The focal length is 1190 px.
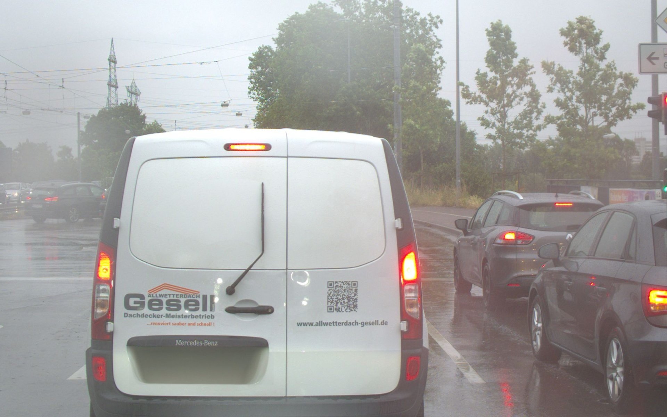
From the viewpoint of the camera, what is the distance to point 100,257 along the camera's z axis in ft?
19.0

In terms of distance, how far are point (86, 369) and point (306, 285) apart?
1.14m

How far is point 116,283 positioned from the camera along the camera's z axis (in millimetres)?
5775

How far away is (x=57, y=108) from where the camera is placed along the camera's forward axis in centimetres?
575

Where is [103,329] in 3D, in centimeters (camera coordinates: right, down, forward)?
(-111, 61, 582)

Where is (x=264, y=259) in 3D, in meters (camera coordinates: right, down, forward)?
(-0.32, 0.26, 5.77)

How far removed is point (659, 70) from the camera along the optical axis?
22940 mm

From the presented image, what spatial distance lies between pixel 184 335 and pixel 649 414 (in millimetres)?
3300

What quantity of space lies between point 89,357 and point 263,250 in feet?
3.23

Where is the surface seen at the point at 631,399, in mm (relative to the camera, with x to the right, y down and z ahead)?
(1955, 1260, 7744)

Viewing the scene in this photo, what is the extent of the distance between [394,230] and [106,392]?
5.24 feet

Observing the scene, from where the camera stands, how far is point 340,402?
5753 millimetres

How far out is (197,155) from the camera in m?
5.82

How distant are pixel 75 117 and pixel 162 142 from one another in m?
0.44

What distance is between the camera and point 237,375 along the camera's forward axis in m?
5.76

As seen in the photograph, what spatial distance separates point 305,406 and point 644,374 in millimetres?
2645

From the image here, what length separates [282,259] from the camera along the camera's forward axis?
577 centimetres

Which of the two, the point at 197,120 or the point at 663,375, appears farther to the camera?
the point at 663,375

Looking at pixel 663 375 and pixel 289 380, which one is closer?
pixel 289 380

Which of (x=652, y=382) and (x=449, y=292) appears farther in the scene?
(x=652, y=382)

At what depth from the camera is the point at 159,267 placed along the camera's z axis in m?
5.77
